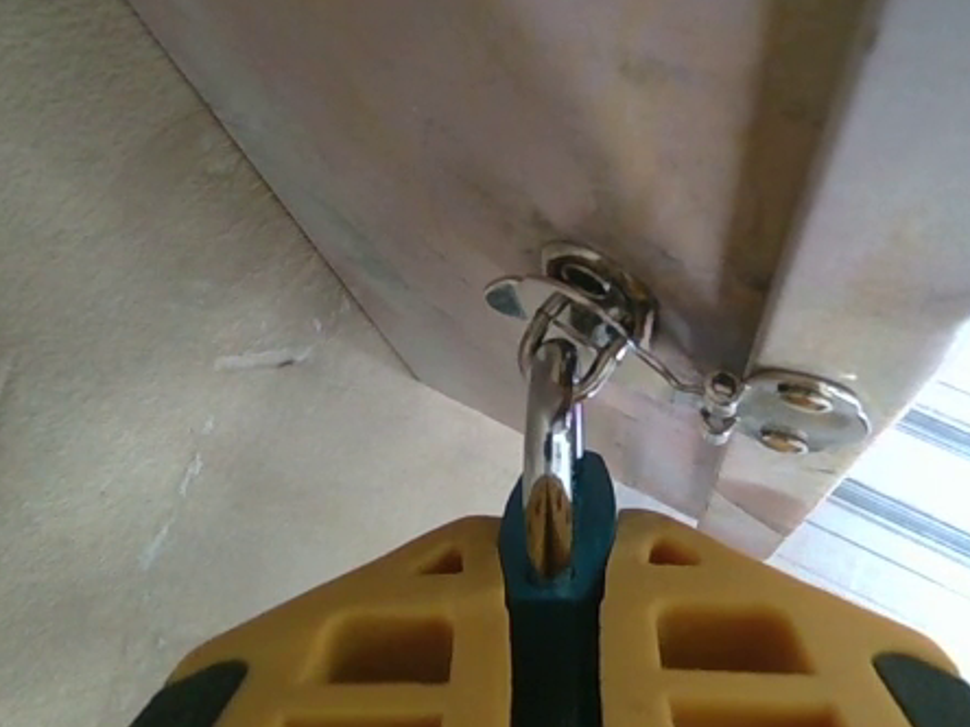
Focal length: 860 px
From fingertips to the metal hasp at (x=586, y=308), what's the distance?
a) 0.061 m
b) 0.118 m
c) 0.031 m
c
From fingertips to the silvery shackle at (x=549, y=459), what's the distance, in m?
0.023 m
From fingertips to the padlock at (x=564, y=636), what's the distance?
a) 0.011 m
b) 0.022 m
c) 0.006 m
b
